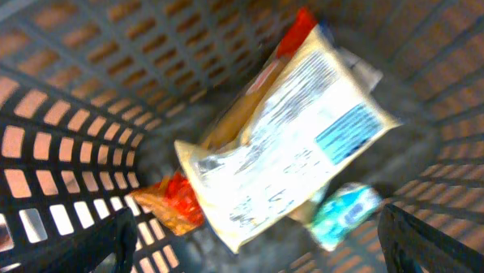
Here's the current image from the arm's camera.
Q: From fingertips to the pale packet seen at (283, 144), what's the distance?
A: About 156 mm straight-line.
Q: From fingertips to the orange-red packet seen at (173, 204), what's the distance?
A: About 210 mm straight-line.
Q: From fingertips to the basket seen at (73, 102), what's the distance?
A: About 224 mm straight-line.
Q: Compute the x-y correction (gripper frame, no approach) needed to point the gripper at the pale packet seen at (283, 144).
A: Shift 23 mm right and 51 mm down.
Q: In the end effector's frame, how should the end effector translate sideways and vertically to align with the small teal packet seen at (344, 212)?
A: You'd move 87 mm right and 124 mm down.
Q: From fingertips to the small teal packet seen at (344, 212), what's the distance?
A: About 201 mm straight-line.
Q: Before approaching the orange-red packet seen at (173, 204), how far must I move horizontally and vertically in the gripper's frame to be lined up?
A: Move 91 mm left and 124 mm down.
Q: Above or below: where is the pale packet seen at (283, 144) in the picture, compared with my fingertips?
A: The pale packet seen at (283, 144) appears above the fingertips in the picture.
